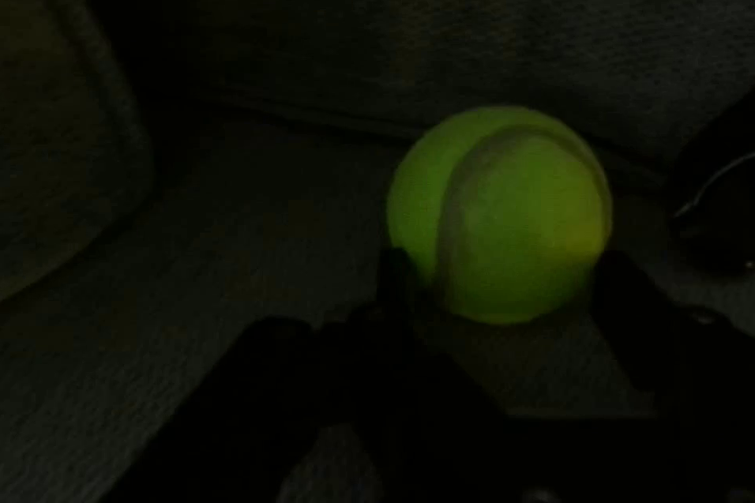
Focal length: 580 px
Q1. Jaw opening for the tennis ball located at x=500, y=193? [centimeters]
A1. 5.8 centimeters.

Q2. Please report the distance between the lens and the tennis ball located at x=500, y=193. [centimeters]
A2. 14.6 centimeters.

